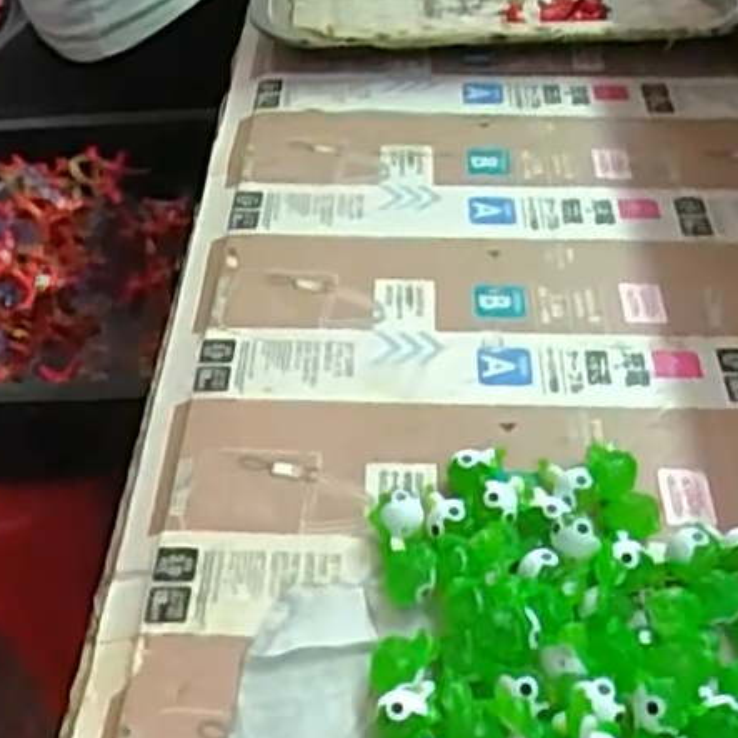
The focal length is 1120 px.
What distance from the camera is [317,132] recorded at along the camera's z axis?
1.701 ft

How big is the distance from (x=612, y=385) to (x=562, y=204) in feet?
0.35

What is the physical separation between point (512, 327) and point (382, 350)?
0.167 ft

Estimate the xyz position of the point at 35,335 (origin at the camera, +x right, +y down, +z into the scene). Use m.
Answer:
(-0.230, -0.023, 0.768)

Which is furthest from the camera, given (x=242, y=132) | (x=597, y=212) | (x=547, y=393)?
(x=242, y=132)

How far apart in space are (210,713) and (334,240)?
0.22 m

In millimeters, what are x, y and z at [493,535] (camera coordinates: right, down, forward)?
(37, 49, 332)

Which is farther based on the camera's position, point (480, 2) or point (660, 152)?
point (480, 2)

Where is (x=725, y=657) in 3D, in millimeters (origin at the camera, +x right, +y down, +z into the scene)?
(98, 79, 313)

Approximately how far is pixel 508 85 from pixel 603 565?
29.5cm

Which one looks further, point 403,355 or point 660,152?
point 660,152

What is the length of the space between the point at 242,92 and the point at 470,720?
14.45 inches

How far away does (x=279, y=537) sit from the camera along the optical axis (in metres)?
0.36

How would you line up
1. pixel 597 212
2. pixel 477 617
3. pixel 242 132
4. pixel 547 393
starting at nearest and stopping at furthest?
pixel 477 617
pixel 547 393
pixel 597 212
pixel 242 132

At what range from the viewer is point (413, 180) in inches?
19.61

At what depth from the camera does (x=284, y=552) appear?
35.2cm

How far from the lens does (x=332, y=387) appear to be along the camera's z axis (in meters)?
0.40

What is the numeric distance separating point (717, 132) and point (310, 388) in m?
0.25

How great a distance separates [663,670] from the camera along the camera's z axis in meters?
0.30

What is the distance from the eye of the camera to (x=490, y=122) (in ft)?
1.74

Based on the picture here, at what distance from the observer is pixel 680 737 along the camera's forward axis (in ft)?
0.96

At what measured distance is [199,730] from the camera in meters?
0.31

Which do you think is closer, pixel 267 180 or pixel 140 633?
pixel 140 633
